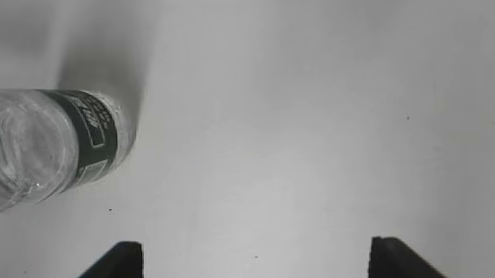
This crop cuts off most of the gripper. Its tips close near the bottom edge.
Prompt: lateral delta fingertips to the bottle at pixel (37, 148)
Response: Left 9.5 centimeters.

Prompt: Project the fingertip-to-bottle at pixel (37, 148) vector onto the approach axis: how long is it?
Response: 10.4 centimeters.

